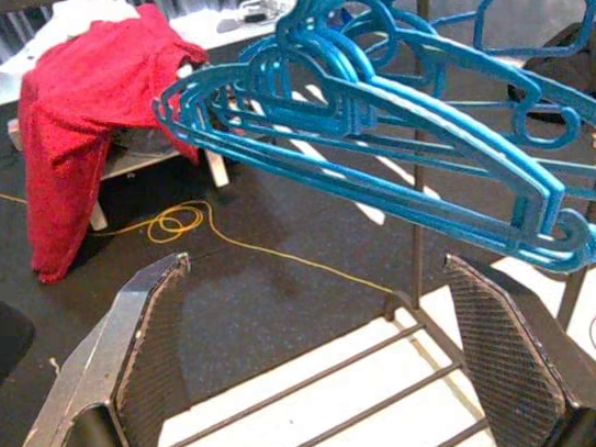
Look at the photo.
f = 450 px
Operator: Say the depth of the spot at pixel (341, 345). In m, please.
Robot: ~1.00m.
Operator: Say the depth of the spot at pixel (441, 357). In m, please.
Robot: ~0.95m.
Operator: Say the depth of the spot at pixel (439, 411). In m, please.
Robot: ~0.87m.
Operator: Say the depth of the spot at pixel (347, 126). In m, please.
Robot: ~0.20m.
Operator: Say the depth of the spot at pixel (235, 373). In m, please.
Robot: ~0.97m.
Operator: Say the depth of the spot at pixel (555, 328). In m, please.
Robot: ~0.08m.
